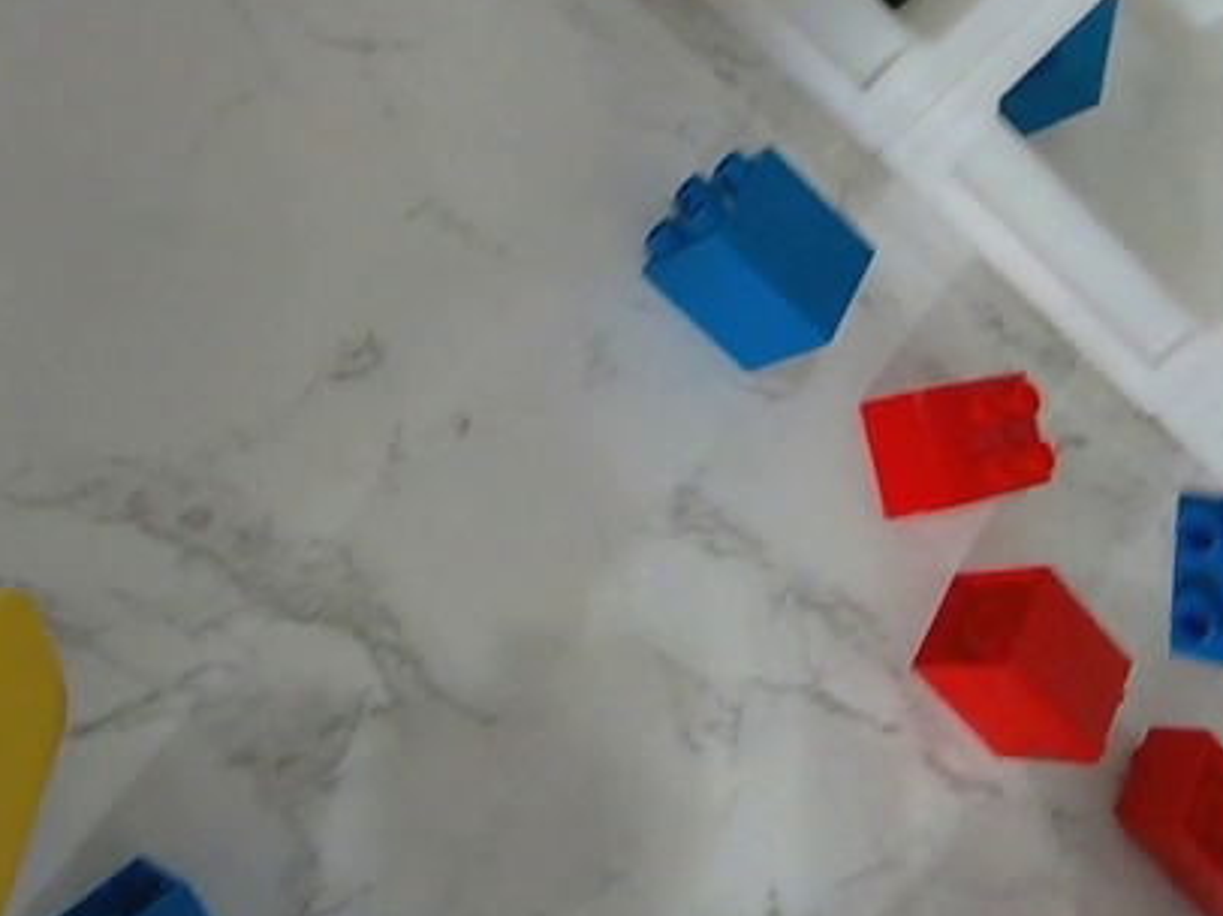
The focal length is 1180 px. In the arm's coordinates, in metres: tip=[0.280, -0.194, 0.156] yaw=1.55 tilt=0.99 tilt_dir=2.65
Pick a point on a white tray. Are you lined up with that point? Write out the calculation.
White tray: pixel (959, 164)
Spot straight below the gripper: (185, 671)
Gap right in the image ≈ 0.167 m
Gap up in the image ≈ 0.129 m
Image right, in the arm's axes = (cos(yaw), sin(yaw)) = (cos(1.55), sin(1.55)) = (0.021, 1.000)
Image up, in the arm's axes = (-sin(yaw), cos(yaw)) = (-1.000, 0.021)
Move = gap right × image right + gap up × image up = 0.167 × (0.021, 1.000) + 0.129 × (-1.000, 0.021) = (-0.125, 0.170) m
New position = tip + move = (0.280, -0.194) + (-0.125, 0.170) = (0.155, -0.024) m
Length of the move = √((-0.125)² + 0.170²) = 0.211 m
Lined up (within 0.02 m)? 0.211 ≥ 0.02, so no
